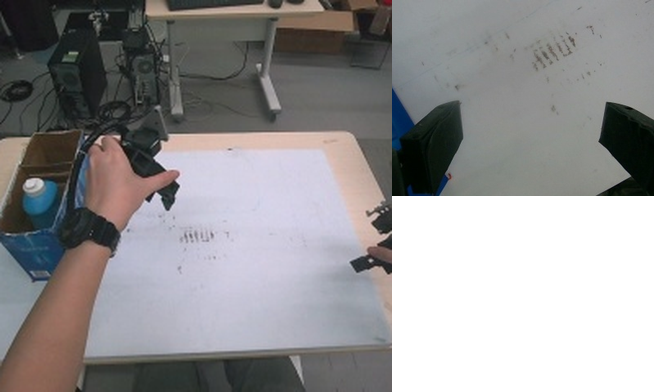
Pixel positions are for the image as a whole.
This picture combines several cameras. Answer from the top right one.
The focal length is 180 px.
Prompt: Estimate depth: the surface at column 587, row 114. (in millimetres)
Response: 278 millimetres

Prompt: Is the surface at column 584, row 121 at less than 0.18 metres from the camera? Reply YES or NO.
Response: NO

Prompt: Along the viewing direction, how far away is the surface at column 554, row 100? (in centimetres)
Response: 27.0 centimetres

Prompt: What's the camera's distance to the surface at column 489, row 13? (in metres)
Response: 0.247 metres

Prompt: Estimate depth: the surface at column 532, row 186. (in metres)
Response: 0.278 metres

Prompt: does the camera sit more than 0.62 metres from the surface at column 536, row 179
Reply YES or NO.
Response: NO

